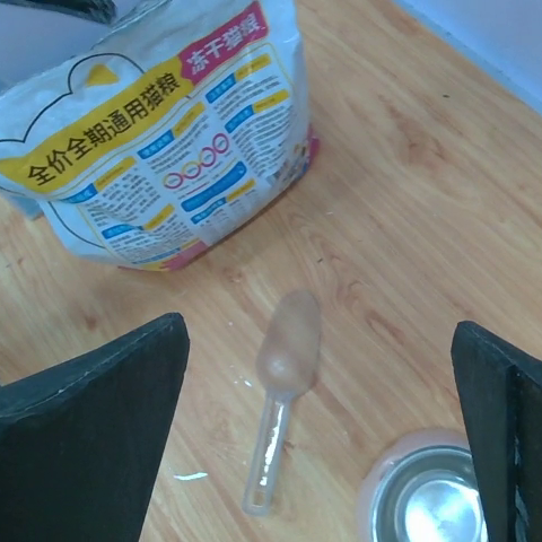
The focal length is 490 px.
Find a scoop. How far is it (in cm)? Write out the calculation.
Location: (287, 361)
Opposite edges: (244, 494), (311, 293)
Apparent span = sqrt((311 - 244)^2 + (494 - 293)^2) = 212 px
Real span: about 21.9 cm
Depth = focal length * real span / apparent span = 490 * 21.9 / 212 = 50.6 cm
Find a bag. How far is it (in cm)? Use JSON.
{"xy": [150, 138], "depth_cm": 39.1}
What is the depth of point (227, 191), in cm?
46.6
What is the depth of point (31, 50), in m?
0.662
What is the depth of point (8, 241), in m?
0.597
